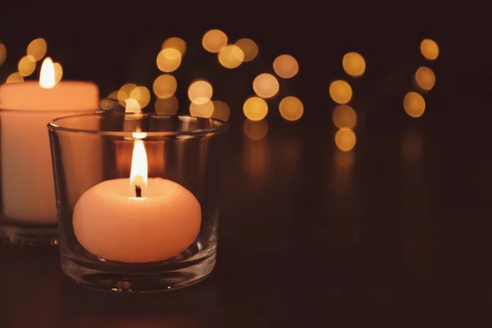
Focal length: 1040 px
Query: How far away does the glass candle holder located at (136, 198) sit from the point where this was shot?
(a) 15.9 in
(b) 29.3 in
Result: a
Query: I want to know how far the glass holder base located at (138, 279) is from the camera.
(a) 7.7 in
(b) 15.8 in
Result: b
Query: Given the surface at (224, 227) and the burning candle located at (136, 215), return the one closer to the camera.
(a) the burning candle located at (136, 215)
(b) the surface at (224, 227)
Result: a
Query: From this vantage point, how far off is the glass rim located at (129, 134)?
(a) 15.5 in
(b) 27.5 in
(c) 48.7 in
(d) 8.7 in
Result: a
